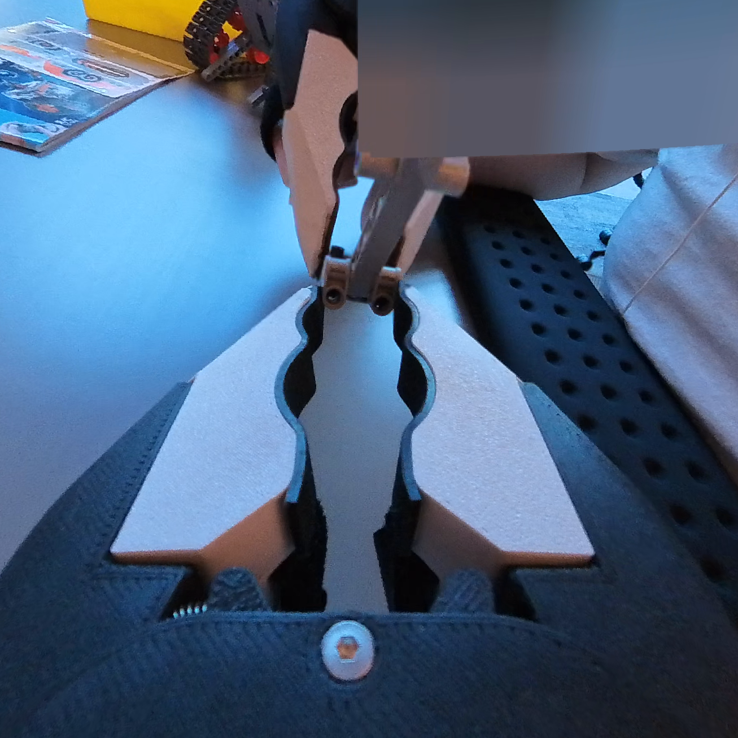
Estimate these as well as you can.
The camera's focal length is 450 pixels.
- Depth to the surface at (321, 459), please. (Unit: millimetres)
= 196
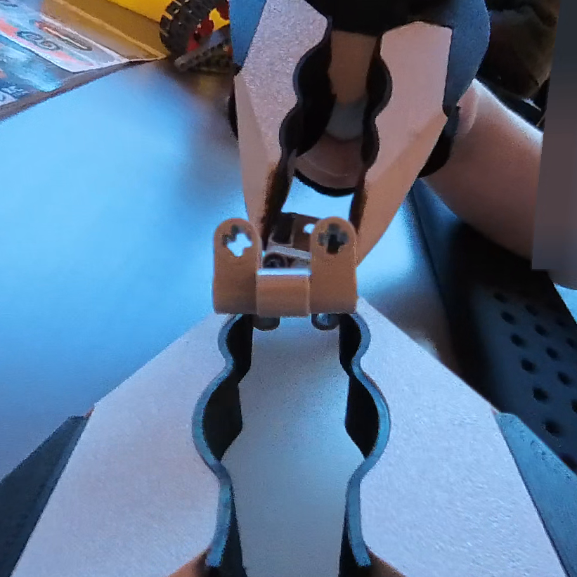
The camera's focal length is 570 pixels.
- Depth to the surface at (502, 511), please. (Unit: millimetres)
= 73
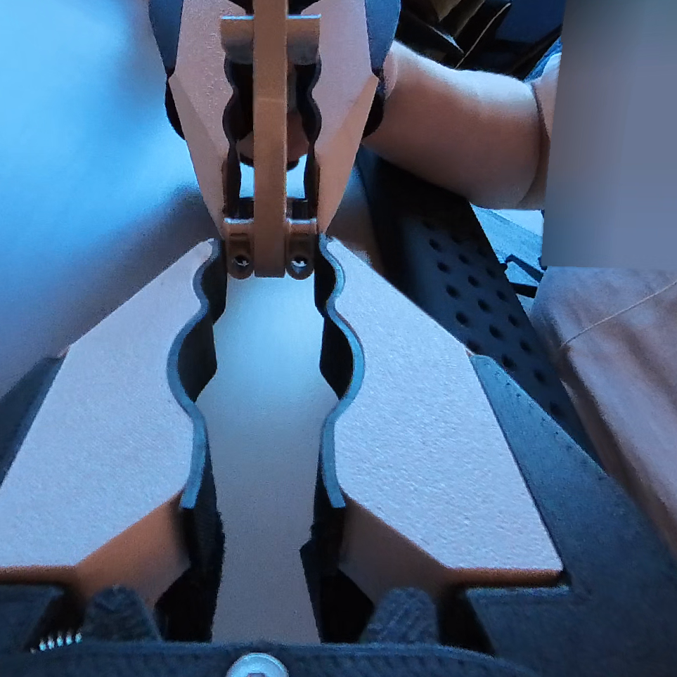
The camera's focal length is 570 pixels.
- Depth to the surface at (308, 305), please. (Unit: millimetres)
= 280
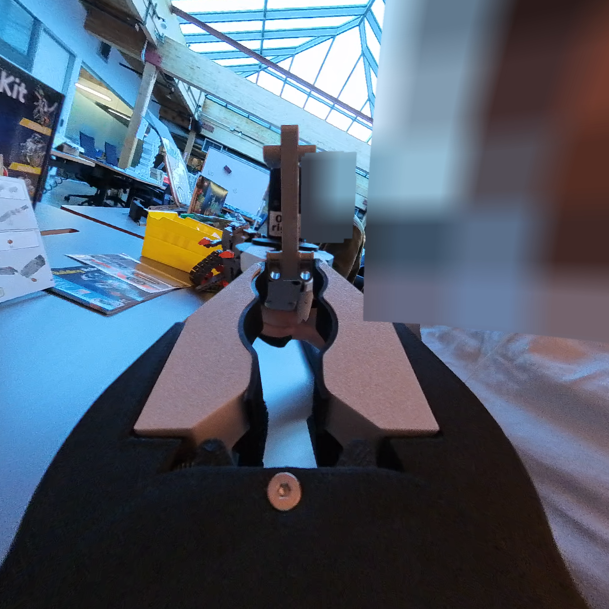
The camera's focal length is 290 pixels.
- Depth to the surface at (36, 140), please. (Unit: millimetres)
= 305
